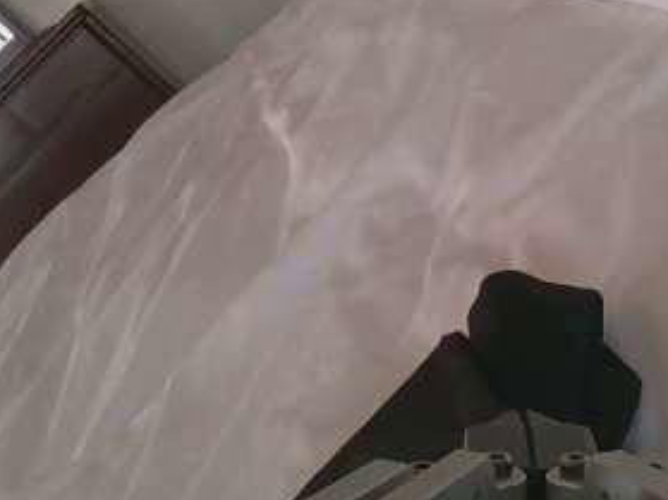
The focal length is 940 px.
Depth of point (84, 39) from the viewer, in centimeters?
312.0 centimeters
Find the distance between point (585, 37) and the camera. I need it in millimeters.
509 millimeters
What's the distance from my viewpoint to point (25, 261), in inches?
60.2 inches
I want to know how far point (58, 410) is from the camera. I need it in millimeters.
802 millimeters
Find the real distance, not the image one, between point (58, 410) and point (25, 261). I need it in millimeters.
776 millimeters
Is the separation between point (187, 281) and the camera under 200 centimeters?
Yes
